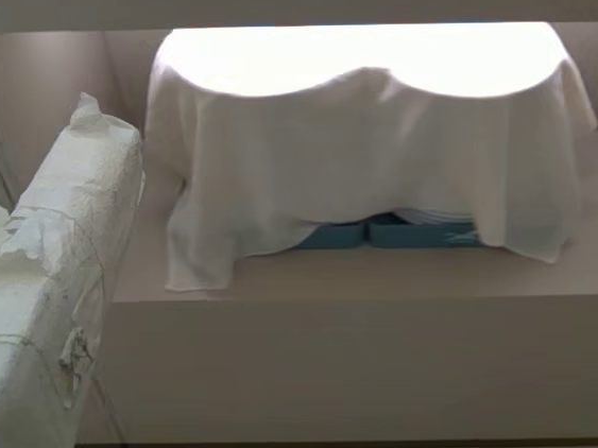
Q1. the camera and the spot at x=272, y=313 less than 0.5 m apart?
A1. no

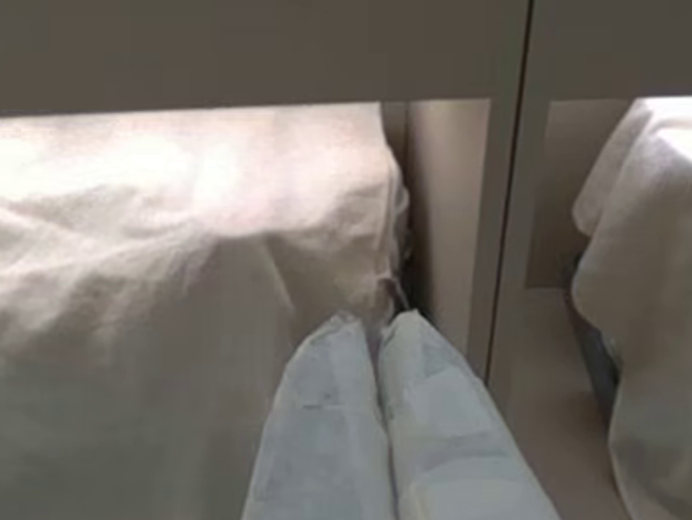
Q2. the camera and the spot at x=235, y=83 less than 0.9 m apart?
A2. yes

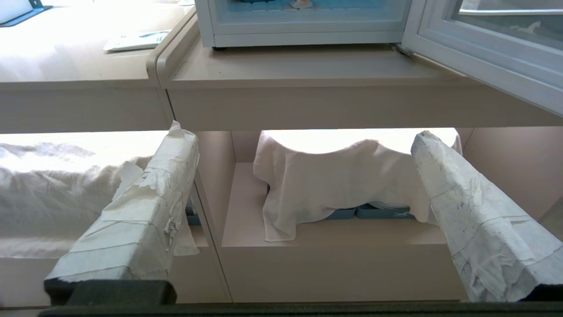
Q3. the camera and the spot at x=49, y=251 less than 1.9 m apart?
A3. yes

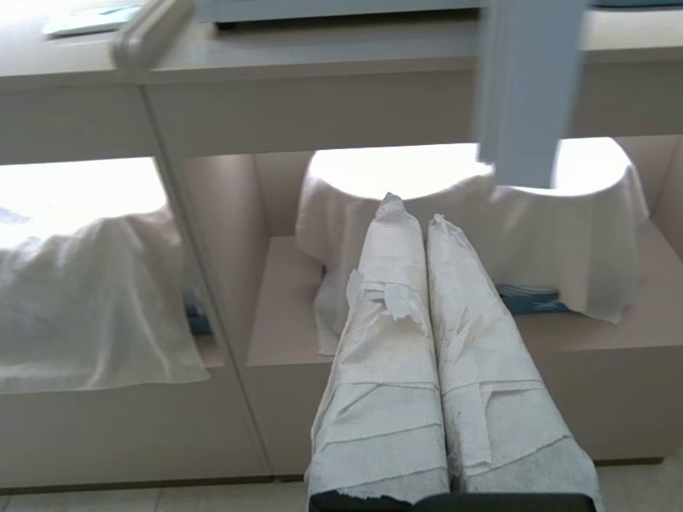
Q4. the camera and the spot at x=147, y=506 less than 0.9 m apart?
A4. no

